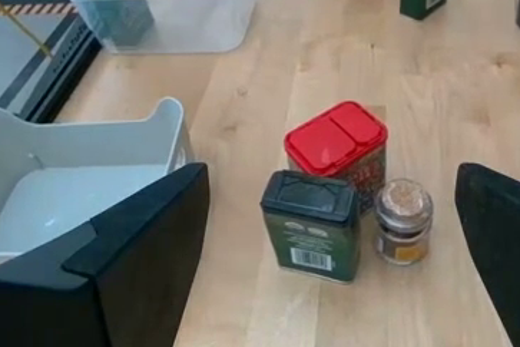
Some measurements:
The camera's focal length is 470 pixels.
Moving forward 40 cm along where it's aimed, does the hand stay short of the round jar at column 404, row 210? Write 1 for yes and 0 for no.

0

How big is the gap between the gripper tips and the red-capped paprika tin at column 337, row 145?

20.8 cm

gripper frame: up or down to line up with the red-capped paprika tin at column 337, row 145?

down

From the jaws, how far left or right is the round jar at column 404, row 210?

6.4 cm right

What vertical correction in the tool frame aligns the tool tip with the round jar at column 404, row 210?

10.8 cm down

